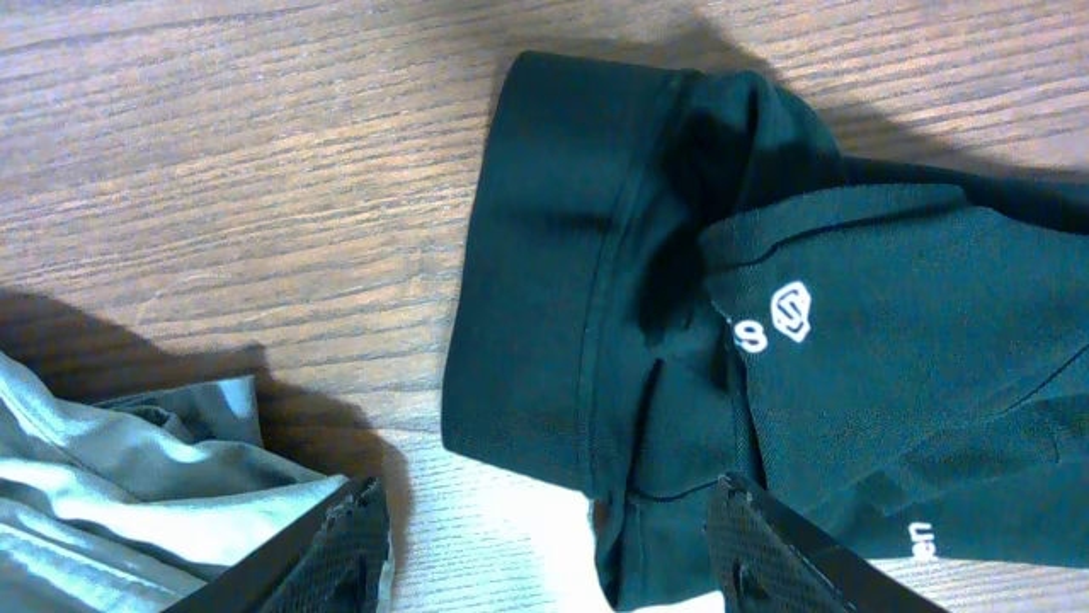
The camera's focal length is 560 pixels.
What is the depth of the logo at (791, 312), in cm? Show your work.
Real span ≈ 1.8 cm
Edges: (791, 283), (791, 338)
Span in pixels = 338 - 283 = 55 px
Distance = focal length * real span / span in pixels = 560 * 1.8 / 55 = 18.3 cm
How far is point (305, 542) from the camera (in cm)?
6.8
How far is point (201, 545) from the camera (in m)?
0.200
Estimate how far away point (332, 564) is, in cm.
7.3
